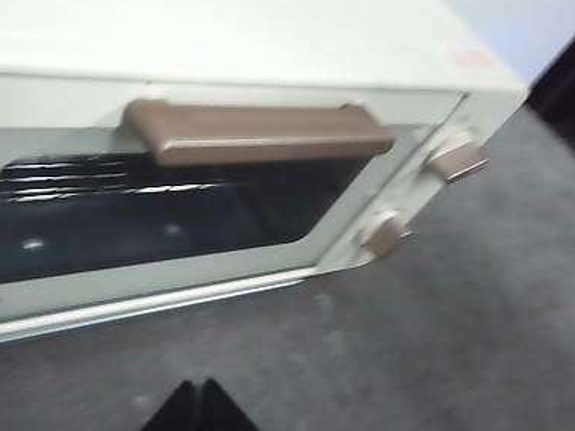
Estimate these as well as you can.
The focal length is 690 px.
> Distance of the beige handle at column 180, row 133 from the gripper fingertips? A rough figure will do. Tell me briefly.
About 6 inches from the beige handle at column 180, row 133.
